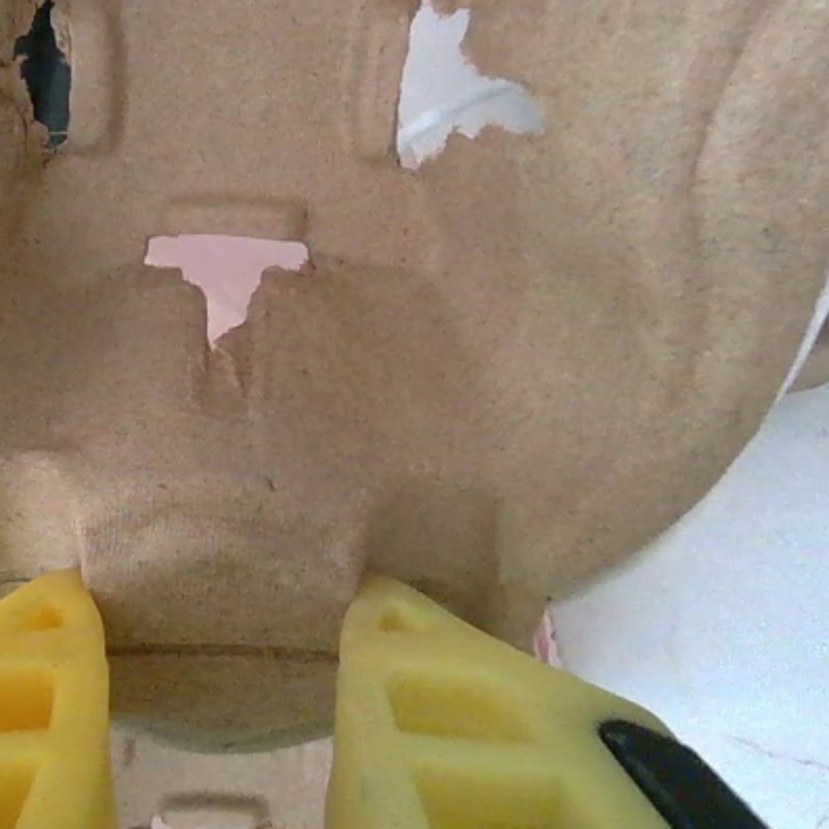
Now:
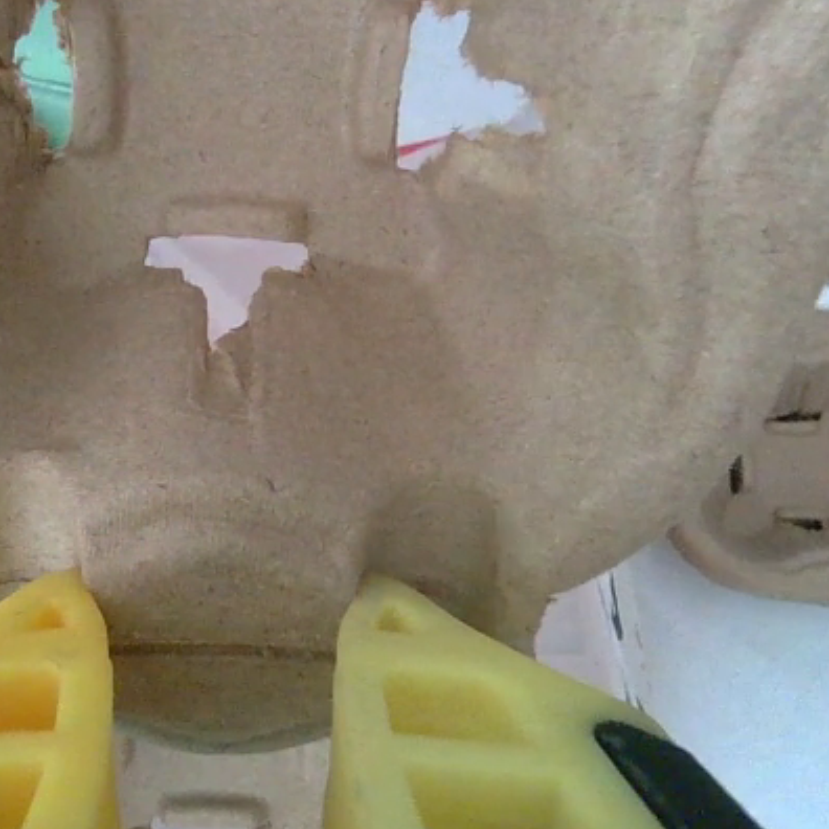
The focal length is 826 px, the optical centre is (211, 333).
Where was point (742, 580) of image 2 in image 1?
hidden
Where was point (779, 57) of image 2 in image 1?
moved
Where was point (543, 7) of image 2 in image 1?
moved
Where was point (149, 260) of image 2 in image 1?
moved
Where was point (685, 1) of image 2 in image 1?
moved
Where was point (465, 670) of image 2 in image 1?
on the gripper
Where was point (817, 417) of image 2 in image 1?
hidden
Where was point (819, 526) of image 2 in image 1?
hidden
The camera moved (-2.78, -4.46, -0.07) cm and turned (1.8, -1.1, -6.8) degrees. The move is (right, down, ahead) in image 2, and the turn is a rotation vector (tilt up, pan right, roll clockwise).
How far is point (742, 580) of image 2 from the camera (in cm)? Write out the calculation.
Match in image 1: hidden, so can't triangulate
Depth by eye ≈ 30.8 cm
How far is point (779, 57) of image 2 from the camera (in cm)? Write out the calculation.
Match in image 1: it moved, so can't triangulate
Depth by eye ≈ 6.5 cm
